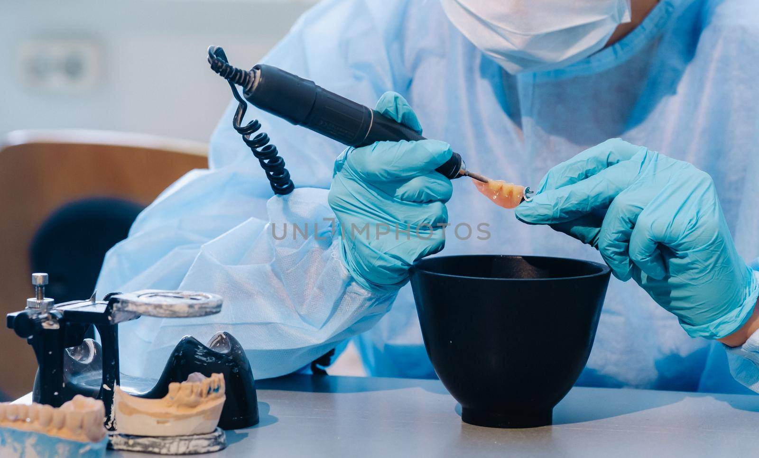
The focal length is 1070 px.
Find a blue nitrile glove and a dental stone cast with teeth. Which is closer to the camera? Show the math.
Blue nitrile glove: at (391, 202), depth ≈ 73.3 cm
Dental stone cast with teeth: at (173, 408), depth ≈ 58.7 cm
Depths: 58.7 < 73.3
Closer: dental stone cast with teeth
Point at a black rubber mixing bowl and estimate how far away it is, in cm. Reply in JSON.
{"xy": [508, 331], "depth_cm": 61.3}
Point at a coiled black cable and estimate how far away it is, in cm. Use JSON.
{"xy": [252, 126], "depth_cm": 70.5}
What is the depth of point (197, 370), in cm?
62.6
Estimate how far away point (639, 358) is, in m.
0.883
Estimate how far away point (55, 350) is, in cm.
60.1
